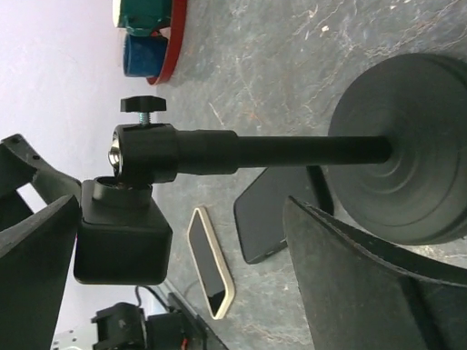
1. Compute the depth of the round-based pole mount in camera coordinates. (in centimetres)
Approx. 19.4 cm.
2. Relative to my fingertips, how far to the side is the round-based pole mount? (in centimetres)
12.3 cm right.
3. Would you say the cream-rimmed phone at x=210, y=263 is less than 17 cm from the gripper's fingertips? True or false?
False.
4. if the hand moves 19 cm straight ahead, does it still fall short of the black phone at x=275, y=208
True or false?
False.
5. Is the black phone at x=275, y=208 sitting left or right of the fingertips?
Right.
